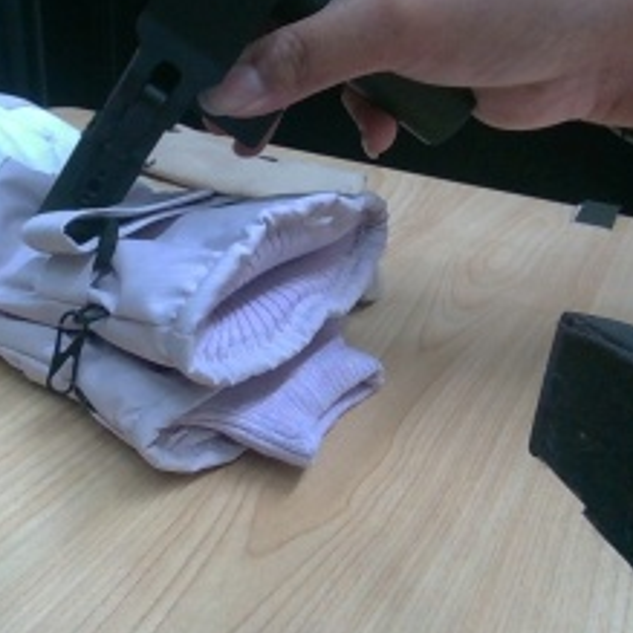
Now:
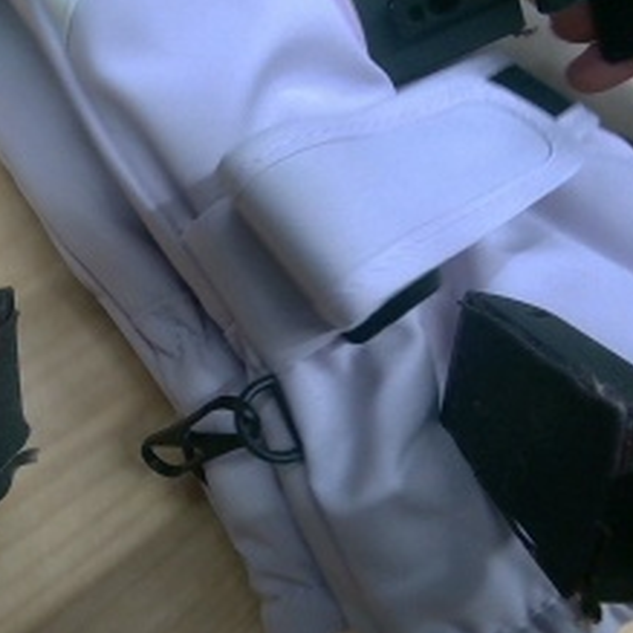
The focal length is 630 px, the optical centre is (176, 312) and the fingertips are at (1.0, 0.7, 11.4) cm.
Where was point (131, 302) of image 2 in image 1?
[34, 346]
